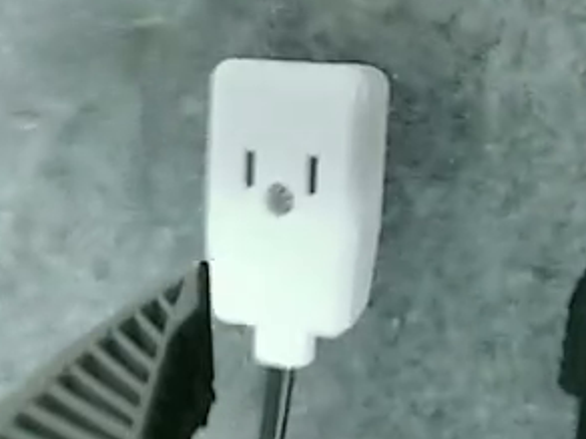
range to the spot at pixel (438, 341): 172 mm.
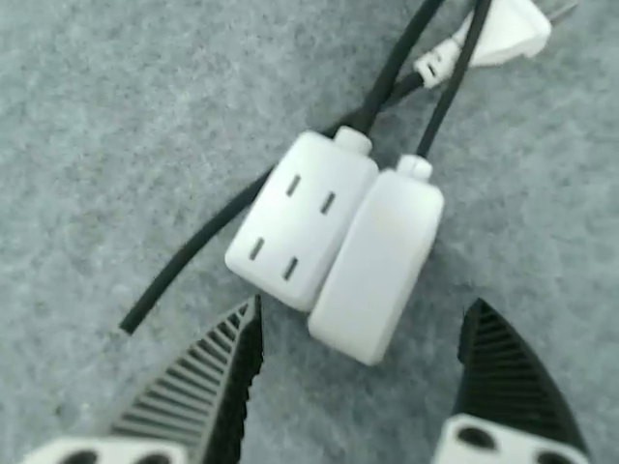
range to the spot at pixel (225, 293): 147 mm.
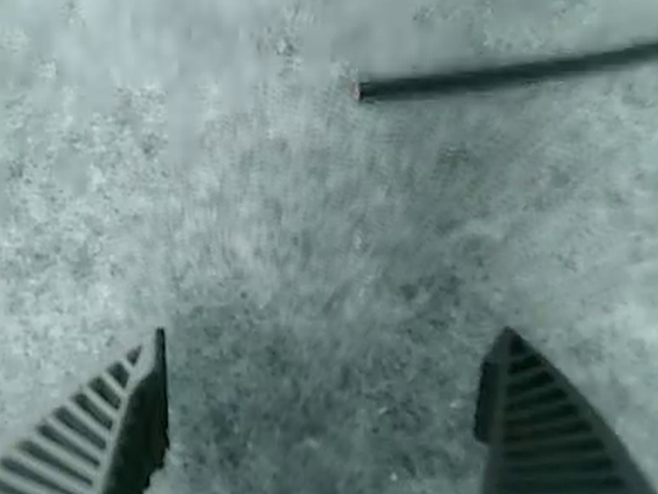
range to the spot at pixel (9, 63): 149 mm.
